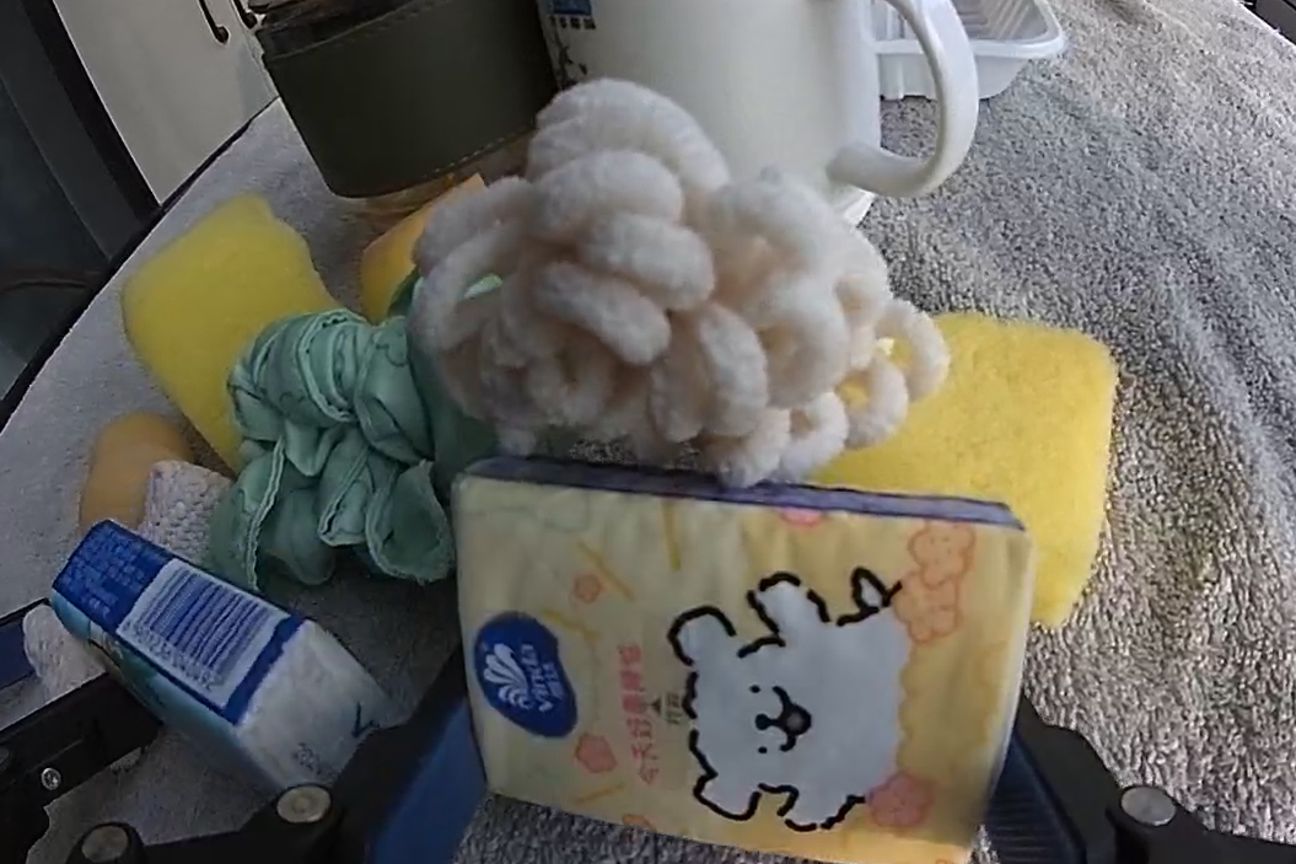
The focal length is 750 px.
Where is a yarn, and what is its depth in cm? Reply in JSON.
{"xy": [648, 296], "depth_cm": 7.0}
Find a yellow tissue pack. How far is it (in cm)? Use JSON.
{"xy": [784, 669], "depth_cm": 8.8}
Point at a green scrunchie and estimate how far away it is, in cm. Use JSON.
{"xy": [354, 435], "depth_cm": 13.1}
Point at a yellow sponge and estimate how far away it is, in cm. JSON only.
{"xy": [238, 269], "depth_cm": 15.4}
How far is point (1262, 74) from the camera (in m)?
0.25
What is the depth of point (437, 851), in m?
0.08
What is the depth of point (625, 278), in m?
0.07
